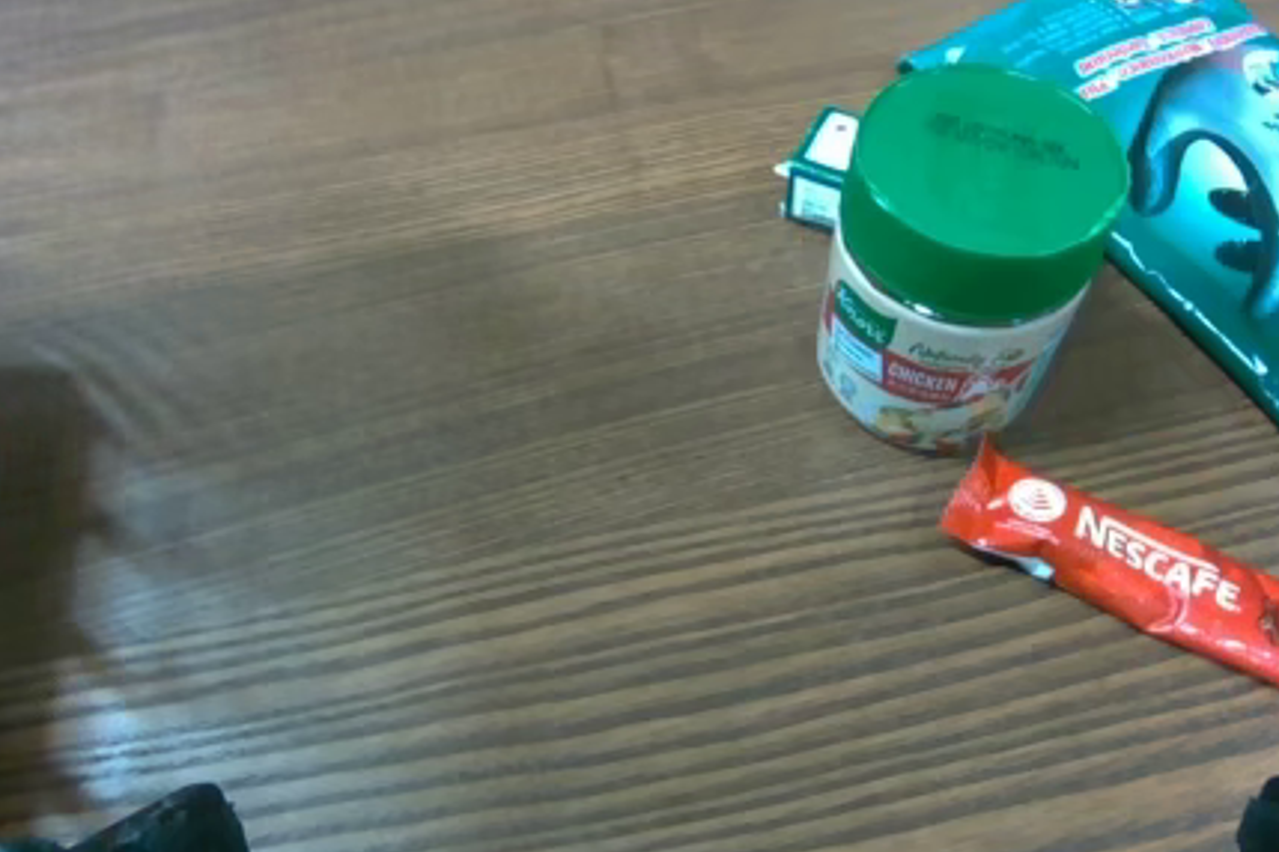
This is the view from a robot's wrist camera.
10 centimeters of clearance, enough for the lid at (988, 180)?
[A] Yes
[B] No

A

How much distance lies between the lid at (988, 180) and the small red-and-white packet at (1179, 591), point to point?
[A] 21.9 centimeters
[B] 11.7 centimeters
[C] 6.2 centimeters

B

